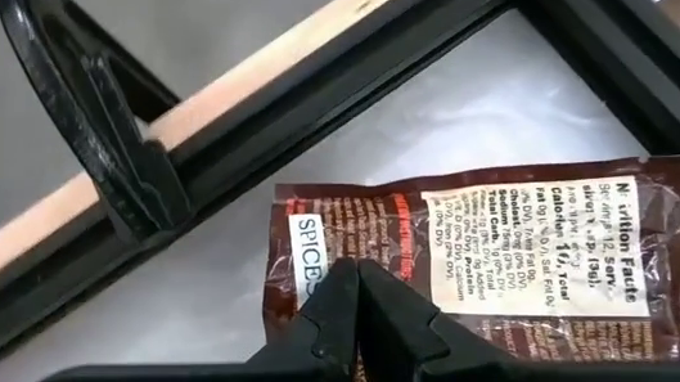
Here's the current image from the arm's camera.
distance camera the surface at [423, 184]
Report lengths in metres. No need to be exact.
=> 0.13 metres
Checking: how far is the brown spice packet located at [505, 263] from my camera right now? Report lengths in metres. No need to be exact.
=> 0.13 metres
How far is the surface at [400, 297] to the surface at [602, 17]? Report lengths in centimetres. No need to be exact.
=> 12 centimetres
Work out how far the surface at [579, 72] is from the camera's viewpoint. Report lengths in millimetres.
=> 147 millimetres
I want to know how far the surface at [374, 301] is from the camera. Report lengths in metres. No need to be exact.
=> 0.08 metres
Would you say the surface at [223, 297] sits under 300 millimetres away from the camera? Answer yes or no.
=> Yes
